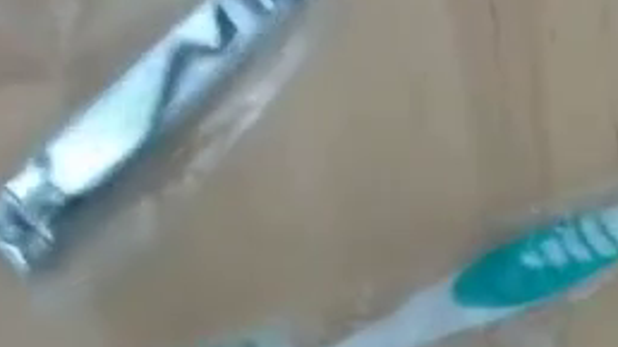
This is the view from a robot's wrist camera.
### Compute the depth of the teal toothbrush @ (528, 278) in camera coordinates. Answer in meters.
0.15 m

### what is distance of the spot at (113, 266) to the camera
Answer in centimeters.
15 cm

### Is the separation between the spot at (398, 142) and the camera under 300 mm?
yep

